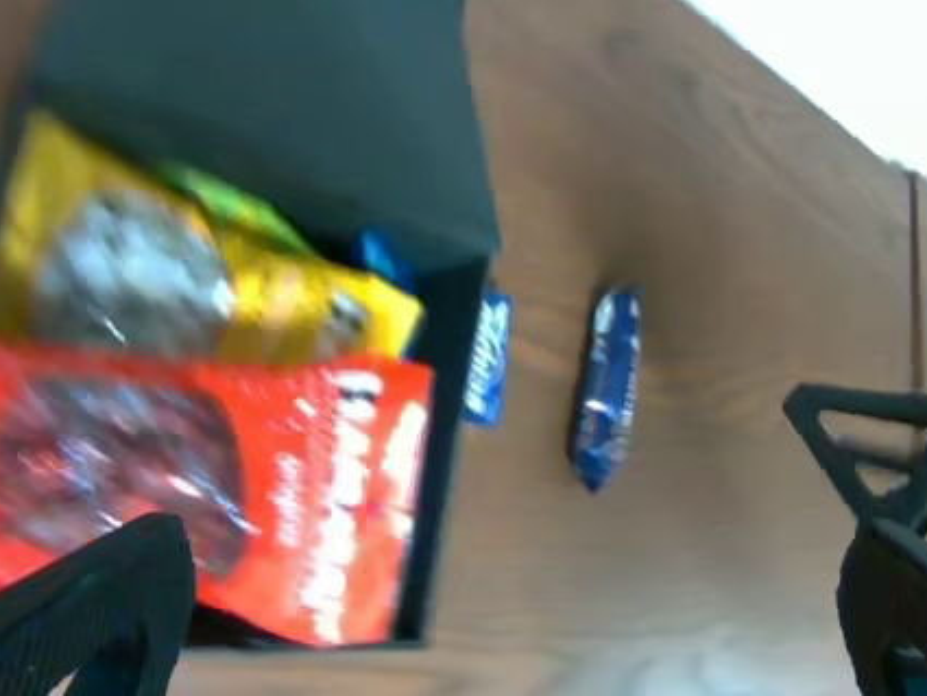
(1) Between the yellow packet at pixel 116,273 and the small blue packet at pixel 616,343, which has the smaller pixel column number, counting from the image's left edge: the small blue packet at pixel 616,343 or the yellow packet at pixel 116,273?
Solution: the yellow packet
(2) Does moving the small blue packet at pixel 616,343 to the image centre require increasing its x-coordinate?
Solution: no
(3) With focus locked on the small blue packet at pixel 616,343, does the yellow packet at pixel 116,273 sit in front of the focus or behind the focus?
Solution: in front of the focus
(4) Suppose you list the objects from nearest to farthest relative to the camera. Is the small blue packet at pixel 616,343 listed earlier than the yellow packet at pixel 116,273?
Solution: no
